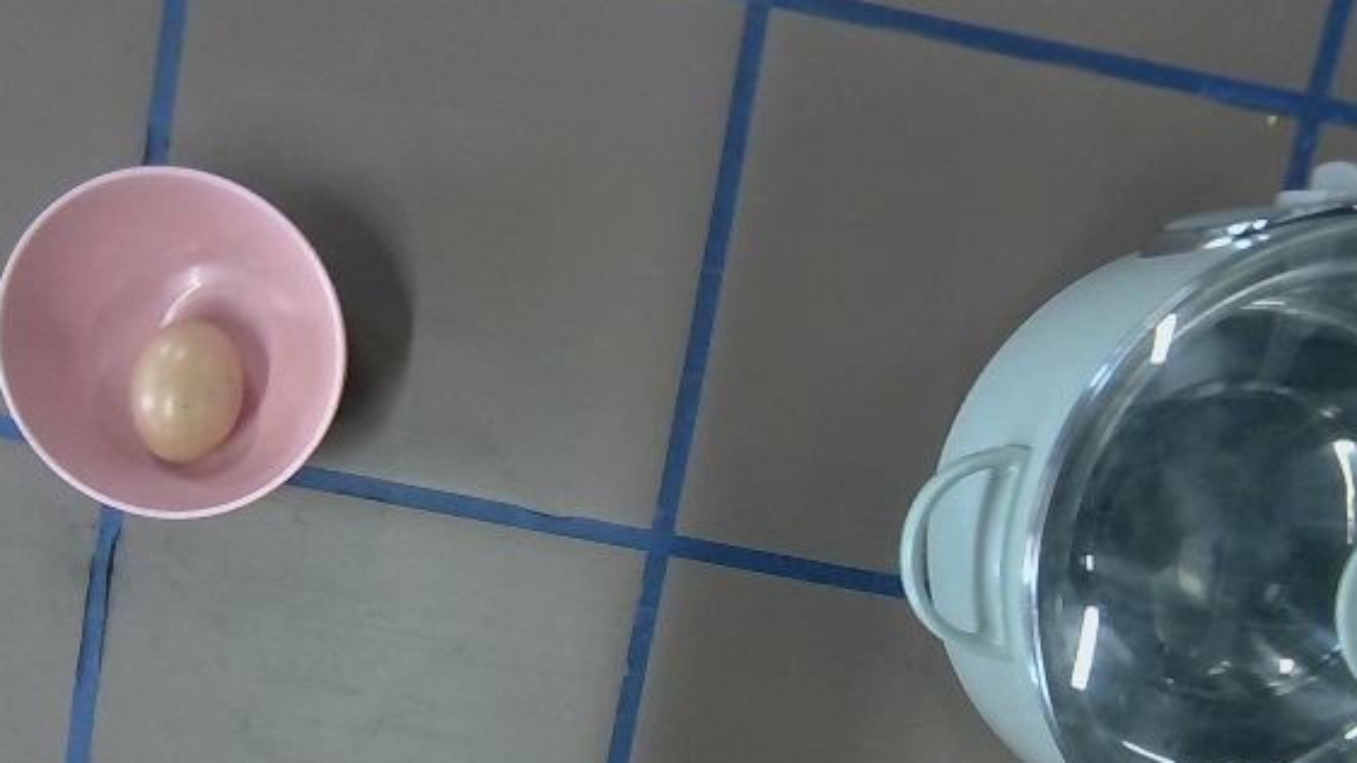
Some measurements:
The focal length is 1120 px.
Hey, how wide's the egg at (187, 375)? Tell me briefly. Answer: Looks like 44 millimetres.
Compute the depth of the egg at (187, 375) in camera coordinates. Tell me briefly. Answer: Estimated at 457 millimetres.
